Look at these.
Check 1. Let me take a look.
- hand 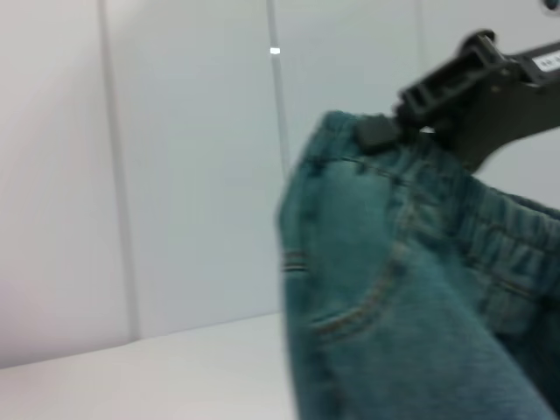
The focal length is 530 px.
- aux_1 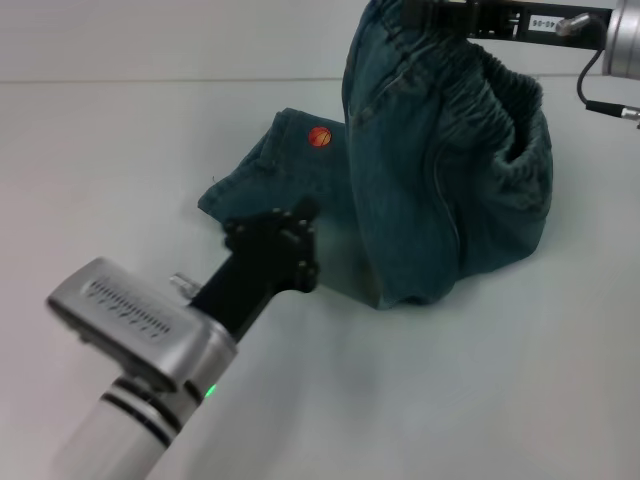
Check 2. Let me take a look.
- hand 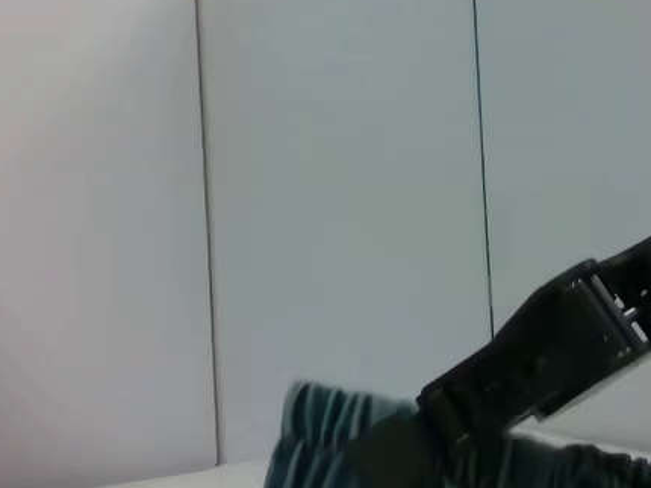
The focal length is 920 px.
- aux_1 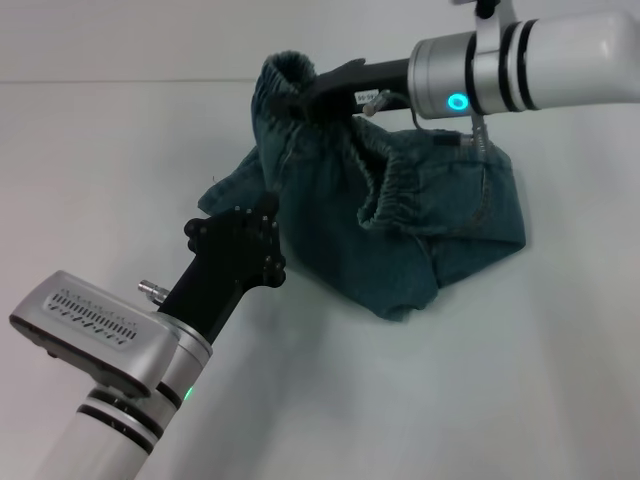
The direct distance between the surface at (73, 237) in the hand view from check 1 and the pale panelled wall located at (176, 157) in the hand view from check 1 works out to 254 millimeters.
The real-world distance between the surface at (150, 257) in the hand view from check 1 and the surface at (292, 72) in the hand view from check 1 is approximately 523 millimeters.
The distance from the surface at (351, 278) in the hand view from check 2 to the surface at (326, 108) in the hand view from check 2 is 213 millimeters.
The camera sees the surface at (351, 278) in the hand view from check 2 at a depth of 1144 millimeters.
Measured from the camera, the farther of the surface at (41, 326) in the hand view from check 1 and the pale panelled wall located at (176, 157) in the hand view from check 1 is the pale panelled wall located at (176, 157) in the hand view from check 1.
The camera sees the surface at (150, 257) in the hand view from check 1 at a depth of 1042 millimeters.
